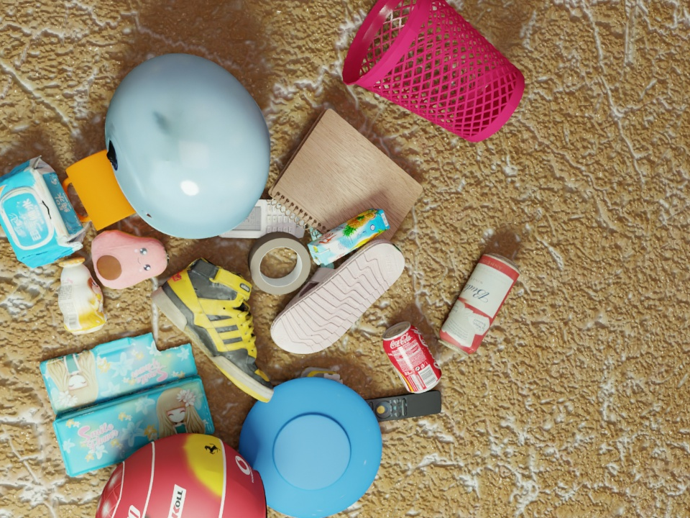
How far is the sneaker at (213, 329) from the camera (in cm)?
99.1
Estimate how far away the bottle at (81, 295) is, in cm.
95.8
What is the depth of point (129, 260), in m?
0.948
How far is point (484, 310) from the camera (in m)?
1.045
